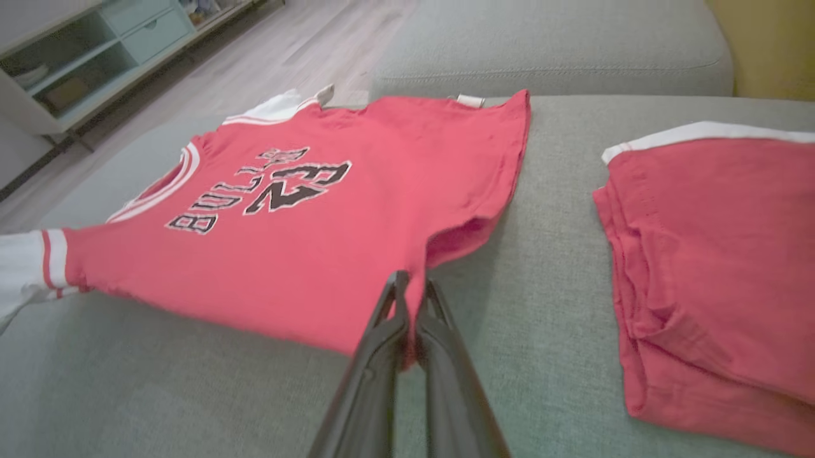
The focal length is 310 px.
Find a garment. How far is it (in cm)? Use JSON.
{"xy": [705, 199], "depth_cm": 17.1}
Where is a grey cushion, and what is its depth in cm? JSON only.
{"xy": [488, 48], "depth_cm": 48.0}
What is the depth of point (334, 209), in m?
0.25
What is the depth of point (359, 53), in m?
1.49
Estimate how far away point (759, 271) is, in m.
0.14
